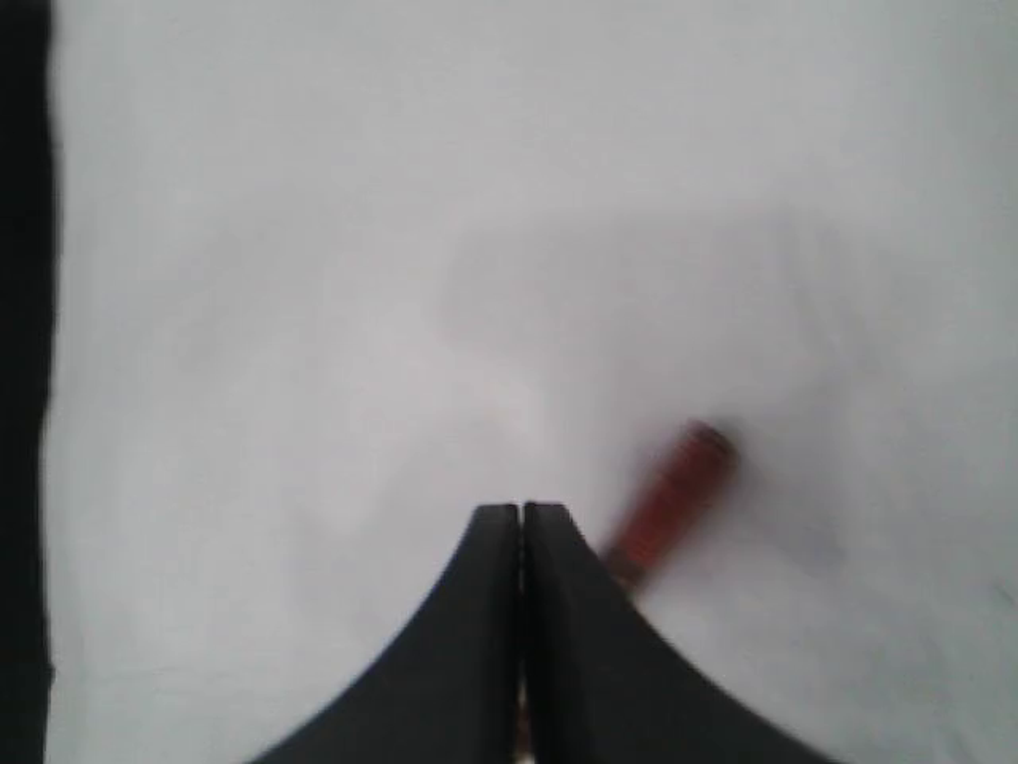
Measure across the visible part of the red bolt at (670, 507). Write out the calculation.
Real size ~ 1.1 cm
Endpoints: (644, 485), (694, 528)
Apparent size = sqrt((694 - 644)**2 + (528 - 485)**2) = 66 px
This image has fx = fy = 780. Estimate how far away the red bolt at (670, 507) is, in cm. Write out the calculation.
Depth = focal length * real size / apparent size = 780 * 1.1 / 66 = 13.0 cm
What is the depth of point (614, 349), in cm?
14.8
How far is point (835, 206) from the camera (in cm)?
12.5
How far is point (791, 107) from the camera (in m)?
0.13
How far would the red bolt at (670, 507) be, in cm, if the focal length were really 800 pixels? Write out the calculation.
Depth = focal length * real size / apparent size = 800 * 1.1 / 66 = 13.3 cm
